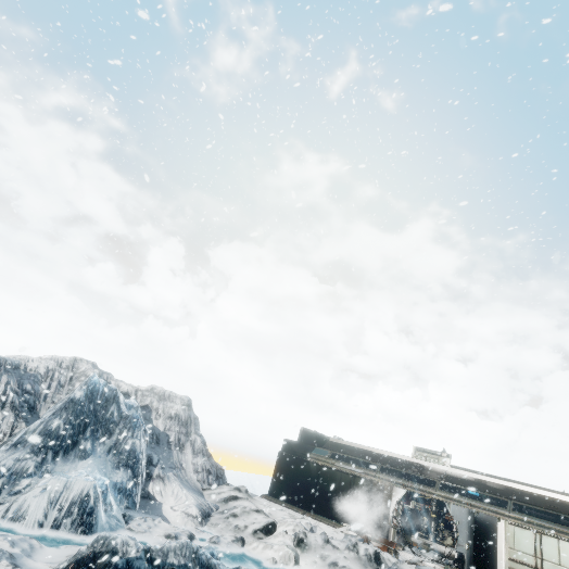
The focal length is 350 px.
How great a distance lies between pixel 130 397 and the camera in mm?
24844

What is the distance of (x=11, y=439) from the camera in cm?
1728

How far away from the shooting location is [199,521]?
17.6m

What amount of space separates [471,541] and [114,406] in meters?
20.3

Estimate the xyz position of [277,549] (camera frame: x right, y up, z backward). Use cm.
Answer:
(-21, -1169, -1583)

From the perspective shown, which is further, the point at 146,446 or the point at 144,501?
the point at 146,446

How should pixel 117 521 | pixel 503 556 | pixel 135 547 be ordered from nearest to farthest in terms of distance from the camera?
pixel 135 547 → pixel 117 521 → pixel 503 556

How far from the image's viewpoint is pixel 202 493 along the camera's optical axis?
21732mm

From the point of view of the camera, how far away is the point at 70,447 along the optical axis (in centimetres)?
1765

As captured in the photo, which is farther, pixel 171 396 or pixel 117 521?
pixel 171 396

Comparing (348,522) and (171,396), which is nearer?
(348,522)

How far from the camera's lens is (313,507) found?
73.5 ft

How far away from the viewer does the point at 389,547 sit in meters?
17.8

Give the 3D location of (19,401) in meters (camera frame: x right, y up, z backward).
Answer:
(-13.66, -6.08, -19.39)

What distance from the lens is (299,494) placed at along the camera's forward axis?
918 inches

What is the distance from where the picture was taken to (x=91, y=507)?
45.0 feet

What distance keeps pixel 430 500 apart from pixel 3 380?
2858 cm

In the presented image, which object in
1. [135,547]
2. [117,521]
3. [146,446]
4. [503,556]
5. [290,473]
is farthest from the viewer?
[290,473]

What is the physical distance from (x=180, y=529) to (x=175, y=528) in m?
0.24

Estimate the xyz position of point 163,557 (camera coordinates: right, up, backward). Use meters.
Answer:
(-3.38, -7.79, -10.52)

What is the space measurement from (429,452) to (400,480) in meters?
5.65

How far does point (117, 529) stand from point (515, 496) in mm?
19607

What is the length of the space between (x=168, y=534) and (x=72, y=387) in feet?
39.6
